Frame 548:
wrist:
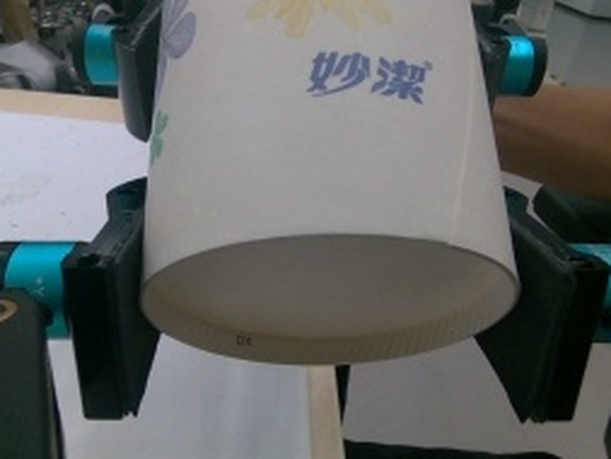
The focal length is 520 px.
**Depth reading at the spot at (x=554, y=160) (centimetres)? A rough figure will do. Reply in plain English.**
Somewhere near 35 cm.

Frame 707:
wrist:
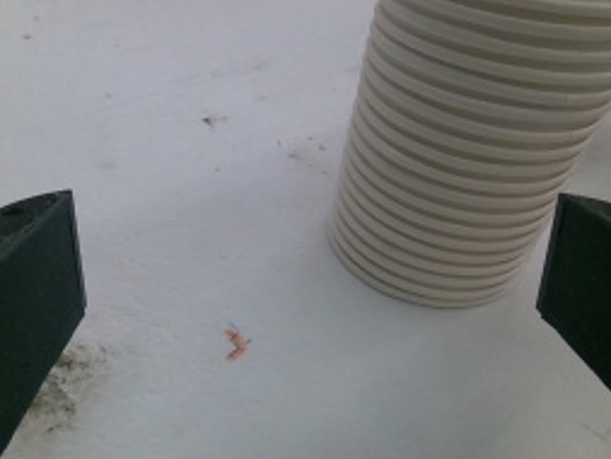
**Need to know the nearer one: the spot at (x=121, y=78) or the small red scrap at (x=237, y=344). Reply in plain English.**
The nearer one is the small red scrap at (x=237, y=344).

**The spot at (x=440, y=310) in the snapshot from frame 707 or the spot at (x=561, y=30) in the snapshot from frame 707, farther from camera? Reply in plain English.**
I think the spot at (x=440, y=310) in the snapshot from frame 707.

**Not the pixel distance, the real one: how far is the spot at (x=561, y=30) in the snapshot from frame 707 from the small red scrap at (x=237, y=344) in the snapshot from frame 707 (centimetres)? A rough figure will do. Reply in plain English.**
Close to 12 cm.

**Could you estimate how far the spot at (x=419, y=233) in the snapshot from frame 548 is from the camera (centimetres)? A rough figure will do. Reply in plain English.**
Somewhere near 6 cm.

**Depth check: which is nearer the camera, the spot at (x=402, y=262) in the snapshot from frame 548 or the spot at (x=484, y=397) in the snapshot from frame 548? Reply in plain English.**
The spot at (x=402, y=262) in the snapshot from frame 548 is the nearer one.

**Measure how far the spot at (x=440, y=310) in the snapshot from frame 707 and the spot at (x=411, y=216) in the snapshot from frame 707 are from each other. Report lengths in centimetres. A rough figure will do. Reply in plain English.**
4 cm

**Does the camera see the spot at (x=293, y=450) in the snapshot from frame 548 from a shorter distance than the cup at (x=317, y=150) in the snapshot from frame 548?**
no

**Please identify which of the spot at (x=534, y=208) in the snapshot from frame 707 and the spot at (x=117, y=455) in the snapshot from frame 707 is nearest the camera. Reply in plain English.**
the spot at (x=117, y=455) in the snapshot from frame 707

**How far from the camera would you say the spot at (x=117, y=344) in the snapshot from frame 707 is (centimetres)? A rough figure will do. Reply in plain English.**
About 15 cm.

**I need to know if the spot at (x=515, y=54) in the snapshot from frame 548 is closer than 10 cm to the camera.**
no

